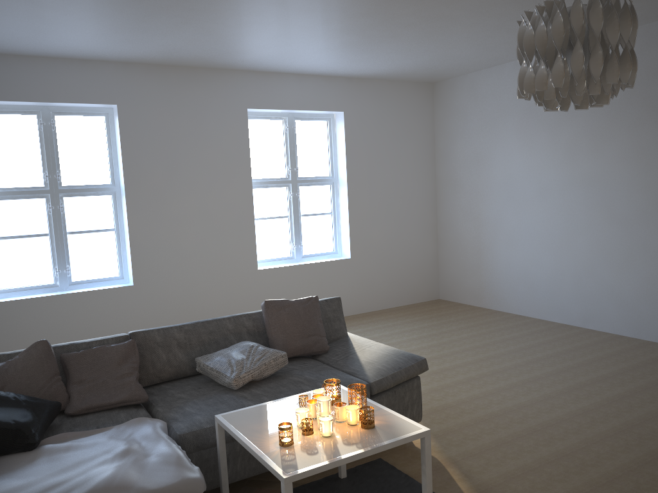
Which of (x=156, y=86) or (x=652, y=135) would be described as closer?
(x=652, y=135)

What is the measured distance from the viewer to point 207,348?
3504 mm

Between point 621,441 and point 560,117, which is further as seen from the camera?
point 560,117

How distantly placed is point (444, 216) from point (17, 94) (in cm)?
490

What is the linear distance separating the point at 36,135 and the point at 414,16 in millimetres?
3513

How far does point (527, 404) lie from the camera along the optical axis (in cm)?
385

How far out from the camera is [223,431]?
103 inches

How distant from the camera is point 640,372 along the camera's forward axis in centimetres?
435

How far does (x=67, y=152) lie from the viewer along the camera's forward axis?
5361 mm

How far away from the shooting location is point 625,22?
1.68 metres

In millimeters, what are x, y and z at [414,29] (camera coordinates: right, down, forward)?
(709, -1868, 4711)

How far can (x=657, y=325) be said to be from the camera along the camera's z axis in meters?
5.09

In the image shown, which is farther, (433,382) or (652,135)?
(652,135)

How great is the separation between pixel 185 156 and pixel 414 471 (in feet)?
12.8

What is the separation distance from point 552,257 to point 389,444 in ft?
14.2

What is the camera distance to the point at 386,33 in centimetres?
477

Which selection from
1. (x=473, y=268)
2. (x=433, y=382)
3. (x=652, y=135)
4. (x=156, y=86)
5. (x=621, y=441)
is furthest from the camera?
(x=473, y=268)

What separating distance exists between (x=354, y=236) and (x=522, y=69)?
4971 millimetres

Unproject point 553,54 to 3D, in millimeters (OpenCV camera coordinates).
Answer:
(693, -619, 1757)

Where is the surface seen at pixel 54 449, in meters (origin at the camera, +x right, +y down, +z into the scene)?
(-1.17, 0.83, 2.44)

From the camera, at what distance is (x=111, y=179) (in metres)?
5.55

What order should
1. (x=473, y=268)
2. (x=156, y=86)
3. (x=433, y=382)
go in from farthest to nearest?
(x=473, y=268)
(x=156, y=86)
(x=433, y=382)

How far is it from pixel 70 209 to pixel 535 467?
4553mm
